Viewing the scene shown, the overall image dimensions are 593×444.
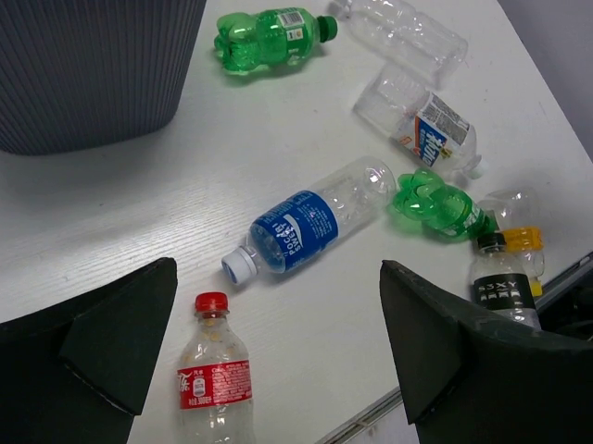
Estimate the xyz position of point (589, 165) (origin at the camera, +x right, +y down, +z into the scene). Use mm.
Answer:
(549, -111, 658)

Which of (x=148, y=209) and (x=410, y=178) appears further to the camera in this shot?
(x=410, y=178)

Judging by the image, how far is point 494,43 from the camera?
0.660 metres

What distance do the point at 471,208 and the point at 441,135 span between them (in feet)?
0.324

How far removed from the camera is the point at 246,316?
0.366m

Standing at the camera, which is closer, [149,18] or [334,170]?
[149,18]

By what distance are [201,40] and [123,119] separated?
0.573 ft

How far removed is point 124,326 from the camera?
105mm

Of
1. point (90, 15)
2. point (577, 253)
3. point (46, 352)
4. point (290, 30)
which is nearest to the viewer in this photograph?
point (46, 352)

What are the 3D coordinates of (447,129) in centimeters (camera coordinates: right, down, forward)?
(19.8, -12.0, 45.5)

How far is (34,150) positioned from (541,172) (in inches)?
27.87

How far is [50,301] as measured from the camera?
1.015 ft

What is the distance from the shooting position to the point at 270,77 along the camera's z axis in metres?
0.459

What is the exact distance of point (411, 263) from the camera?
455 mm

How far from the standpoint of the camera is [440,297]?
0.327 feet

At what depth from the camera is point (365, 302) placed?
41.7 cm

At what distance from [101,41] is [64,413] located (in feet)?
0.741

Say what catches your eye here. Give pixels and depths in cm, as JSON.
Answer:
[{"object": "metal rail", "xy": [370, 421], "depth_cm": 37.6}]
